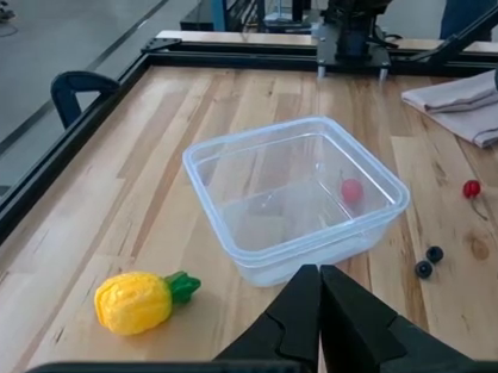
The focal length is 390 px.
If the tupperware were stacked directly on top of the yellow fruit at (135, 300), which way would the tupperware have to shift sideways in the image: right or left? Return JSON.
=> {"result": "left"}
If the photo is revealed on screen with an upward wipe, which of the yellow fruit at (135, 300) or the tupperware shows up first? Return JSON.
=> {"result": "the yellow fruit"}
